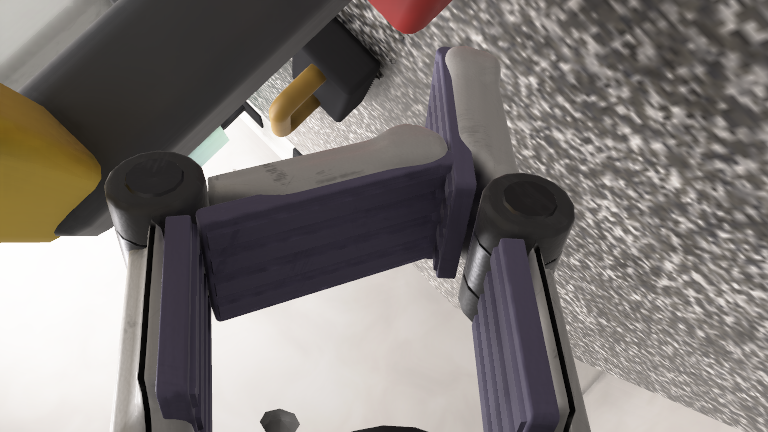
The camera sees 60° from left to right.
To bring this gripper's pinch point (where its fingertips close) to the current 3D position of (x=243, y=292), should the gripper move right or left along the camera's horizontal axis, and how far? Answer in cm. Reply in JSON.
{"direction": "left", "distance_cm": 2.3}

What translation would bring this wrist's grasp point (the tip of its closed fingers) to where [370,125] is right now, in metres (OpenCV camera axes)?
(-0.013, -0.073, 0.523)

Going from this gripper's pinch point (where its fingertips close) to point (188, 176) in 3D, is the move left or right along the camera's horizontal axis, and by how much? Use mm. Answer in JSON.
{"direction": "left", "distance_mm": 30}

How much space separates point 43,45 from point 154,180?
1234 mm

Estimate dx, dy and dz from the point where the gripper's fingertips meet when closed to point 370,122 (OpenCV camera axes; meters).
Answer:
(-0.013, -0.074, 0.513)

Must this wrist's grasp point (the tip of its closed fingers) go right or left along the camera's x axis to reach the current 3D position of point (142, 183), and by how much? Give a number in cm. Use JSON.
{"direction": "left", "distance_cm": 3.6}

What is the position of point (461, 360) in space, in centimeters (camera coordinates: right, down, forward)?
(43.6, 81.3, 371.6)

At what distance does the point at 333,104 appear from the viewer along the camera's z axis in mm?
529

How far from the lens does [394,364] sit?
3663 mm

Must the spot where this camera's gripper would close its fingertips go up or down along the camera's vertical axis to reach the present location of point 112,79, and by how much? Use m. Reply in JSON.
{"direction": "up", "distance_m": 0.019}

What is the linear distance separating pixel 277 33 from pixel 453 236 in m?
0.099

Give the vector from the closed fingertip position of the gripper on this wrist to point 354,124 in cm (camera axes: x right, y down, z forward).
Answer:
(-3.2, -8.2, 57.9)

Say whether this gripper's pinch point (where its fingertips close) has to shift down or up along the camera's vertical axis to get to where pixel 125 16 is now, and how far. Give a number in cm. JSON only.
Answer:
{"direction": "up", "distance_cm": 3.6}

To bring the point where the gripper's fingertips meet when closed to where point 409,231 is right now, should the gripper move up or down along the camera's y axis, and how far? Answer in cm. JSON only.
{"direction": "down", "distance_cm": 2.0}

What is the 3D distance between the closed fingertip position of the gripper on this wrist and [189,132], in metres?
0.075

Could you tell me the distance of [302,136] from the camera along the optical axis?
1121mm

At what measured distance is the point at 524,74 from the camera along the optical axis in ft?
1.042

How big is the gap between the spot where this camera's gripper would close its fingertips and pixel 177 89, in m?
0.072

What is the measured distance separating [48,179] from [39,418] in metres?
3.821

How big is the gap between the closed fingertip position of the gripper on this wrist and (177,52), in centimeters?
7.5
